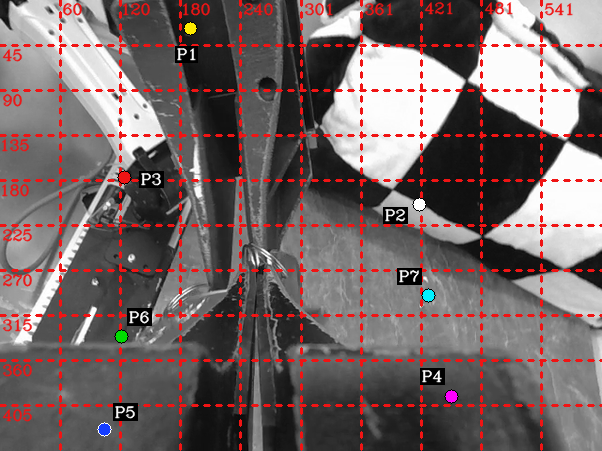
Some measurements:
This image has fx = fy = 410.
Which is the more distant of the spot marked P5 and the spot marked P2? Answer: The spot marked P2, by depth.
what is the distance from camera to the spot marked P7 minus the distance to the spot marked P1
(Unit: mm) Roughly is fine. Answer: It's 500 mm deeper.
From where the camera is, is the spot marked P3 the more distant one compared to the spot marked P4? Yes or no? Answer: Yes.
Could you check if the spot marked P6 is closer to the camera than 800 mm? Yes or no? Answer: Yes.
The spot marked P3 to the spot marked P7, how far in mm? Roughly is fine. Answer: 494 mm or so.
